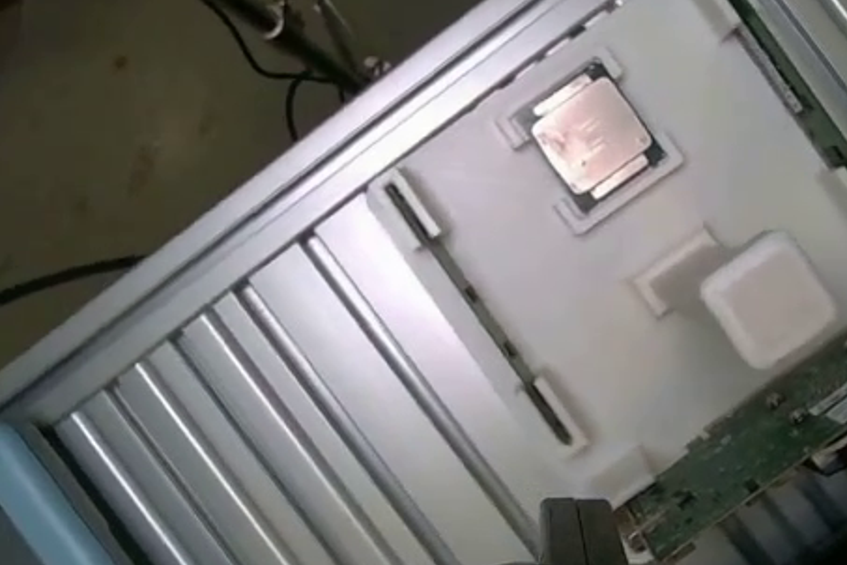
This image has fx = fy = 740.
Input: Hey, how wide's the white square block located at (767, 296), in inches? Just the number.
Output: 1.1
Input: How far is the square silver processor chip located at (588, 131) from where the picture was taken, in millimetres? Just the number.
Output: 321
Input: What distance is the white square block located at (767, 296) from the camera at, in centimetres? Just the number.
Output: 19.1
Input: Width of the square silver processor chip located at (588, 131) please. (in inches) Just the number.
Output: 1.7
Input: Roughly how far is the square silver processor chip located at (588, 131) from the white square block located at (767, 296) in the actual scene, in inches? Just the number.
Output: 5.9
